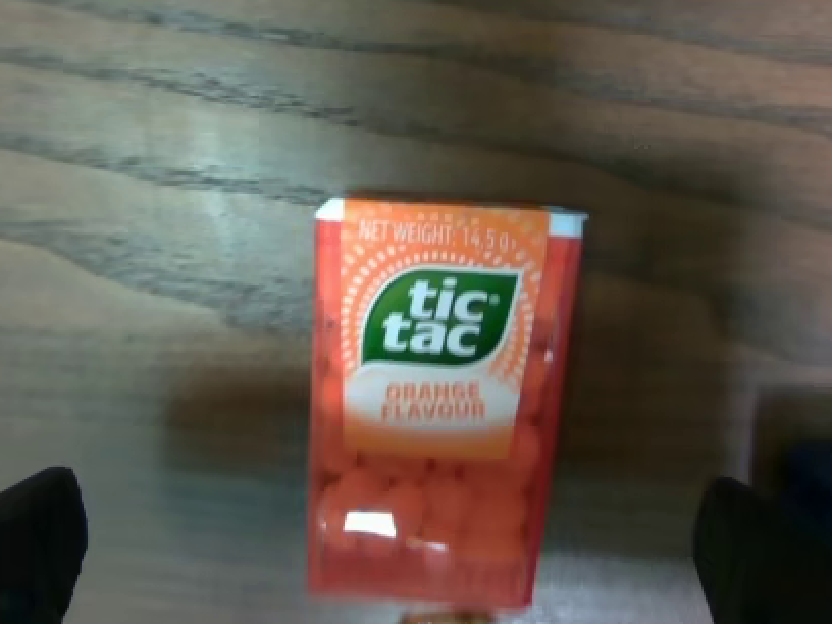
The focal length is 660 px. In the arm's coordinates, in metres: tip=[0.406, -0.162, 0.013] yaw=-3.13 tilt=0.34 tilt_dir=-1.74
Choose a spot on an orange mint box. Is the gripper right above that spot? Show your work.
Orange mint box: at (447, 394)
Spot straight below the gripper: (377, 486)
Offset right in the image ≈ 0.011 m
Offset up in the image ≈ 0.016 m
Image right, in the arm's axes = (cos(yaw), sin(yaw)) = (cos(-3.13), sin(-3.13)) = (-1.000, -0.012)
Image up, in the arm's axes = (-sin(yaw), cos(yaw)) = (0.012, -1.000)
Move = offset right * image right + offset up * image up = 0.011 * (-1.000, -0.012) + 0.016 * (0.012, -1.000) = (-0.011, -0.016) m
Goal = tip + move = (0.406, -0.162) + (-0.011, -0.016) = (0.395, -0.178) m
Distance to move = sqrt((-0.011)^2 + (-0.016)^2) = 0.019 m
Lined up (within 0.02 m)? 0.019 < 0.02, so yes
